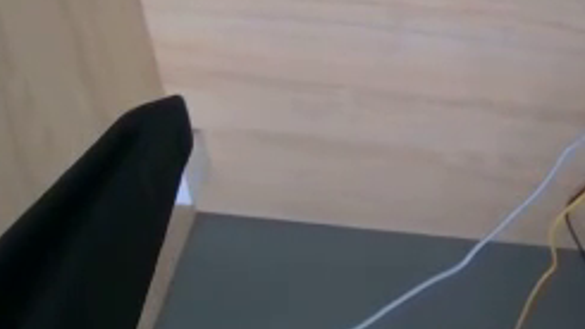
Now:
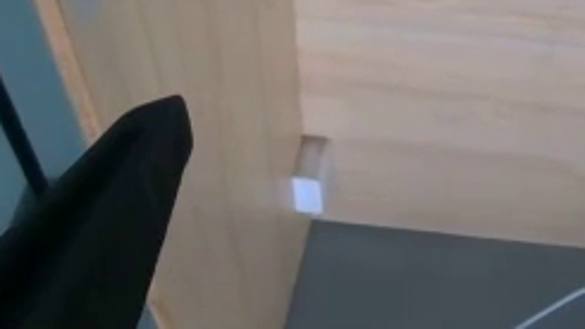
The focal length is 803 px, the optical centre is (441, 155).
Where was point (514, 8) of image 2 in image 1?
out of view
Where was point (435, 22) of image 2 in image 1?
[279, 12]
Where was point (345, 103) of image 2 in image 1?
[206, 94]
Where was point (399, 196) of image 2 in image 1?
[278, 188]
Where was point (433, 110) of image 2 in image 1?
[294, 101]
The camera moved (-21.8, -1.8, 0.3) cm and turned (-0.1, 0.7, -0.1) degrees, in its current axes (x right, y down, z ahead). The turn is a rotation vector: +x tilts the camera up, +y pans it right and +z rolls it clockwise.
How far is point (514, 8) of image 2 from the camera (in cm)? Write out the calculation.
Same point in image 1: out of view, so can't triangulate
Depth ≈ 102.3 cm
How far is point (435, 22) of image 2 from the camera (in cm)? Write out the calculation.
Same point in image 1: (279, 12)
Lens distortion: small
Corrected for the turn = (279, 12) rotated by (0.1, -0.7, 0.1) degrees = (269, 10)
Parallax in x = 269 − 435 = -166 px
Pixels from centre = 269 − 441 = -172 px
Depth = (focal length × move right − pixels from centre × move ahead) ÷ parallax = (803 × (-21.8) − (-172) × 0.3) ÷ (-166) = (-17505.4 − (-51.6)) ÷ (-166) = -17453.8 ÷ (-166) = 105.1 cm
